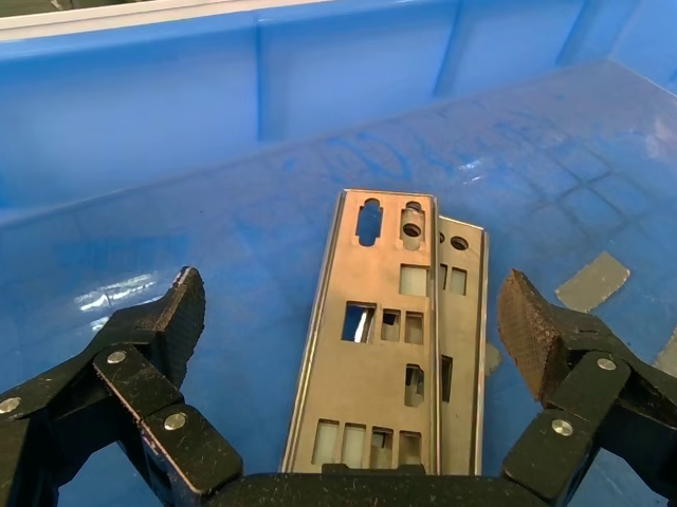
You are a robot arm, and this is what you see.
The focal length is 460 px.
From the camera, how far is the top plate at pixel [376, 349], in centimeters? 18.5 cm.
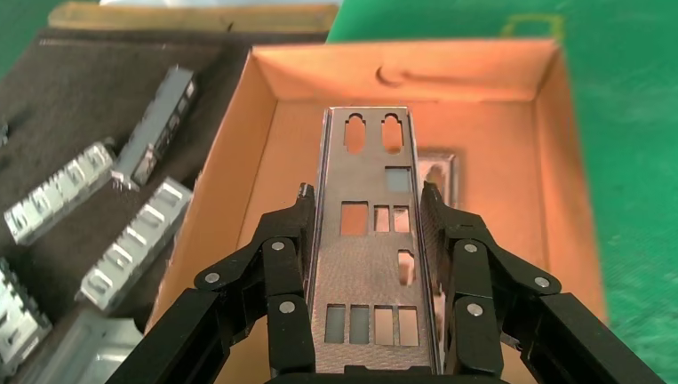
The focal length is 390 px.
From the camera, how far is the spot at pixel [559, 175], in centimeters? 18.5 cm.
